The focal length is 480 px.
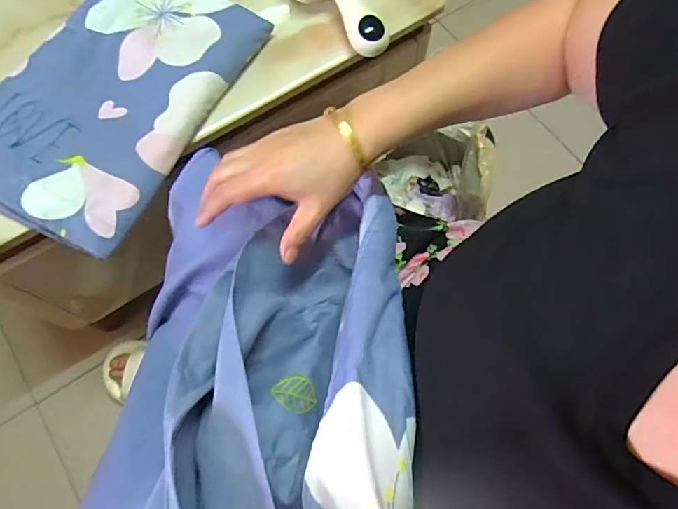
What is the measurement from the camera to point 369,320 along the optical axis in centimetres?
36.8

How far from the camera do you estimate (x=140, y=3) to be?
65.0 cm

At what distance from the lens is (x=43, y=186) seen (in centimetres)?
56.4

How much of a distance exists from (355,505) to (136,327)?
77.0 centimetres

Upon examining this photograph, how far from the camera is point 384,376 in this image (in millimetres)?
347

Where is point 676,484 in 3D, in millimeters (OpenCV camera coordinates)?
(138, 93, 200)

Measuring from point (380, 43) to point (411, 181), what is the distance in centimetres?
33.1

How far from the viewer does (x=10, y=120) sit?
1.946ft

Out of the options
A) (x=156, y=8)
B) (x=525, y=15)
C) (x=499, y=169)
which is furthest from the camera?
(x=499, y=169)

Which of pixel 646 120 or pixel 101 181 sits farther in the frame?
pixel 101 181

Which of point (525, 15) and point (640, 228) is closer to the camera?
point (640, 228)

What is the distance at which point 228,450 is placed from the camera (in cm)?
35.6

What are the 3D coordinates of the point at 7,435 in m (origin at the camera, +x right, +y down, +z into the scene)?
(-0.584, 0.315, 0.909)

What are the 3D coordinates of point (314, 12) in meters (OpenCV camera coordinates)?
(-0.036, -0.355, 0.687)

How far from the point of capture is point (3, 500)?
2.913 ft

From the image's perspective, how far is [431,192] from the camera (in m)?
0.902

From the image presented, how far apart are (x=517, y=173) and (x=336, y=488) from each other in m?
0.581

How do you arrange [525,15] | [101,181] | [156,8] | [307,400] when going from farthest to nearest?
[156,8]
[101,181]
[307,400]
[525,15]

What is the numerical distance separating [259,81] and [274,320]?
0.387m

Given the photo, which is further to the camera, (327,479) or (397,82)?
(397,82)

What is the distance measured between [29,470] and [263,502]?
77.6 cm

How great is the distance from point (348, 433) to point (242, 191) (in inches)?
7.92

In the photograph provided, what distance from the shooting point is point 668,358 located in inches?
11.35
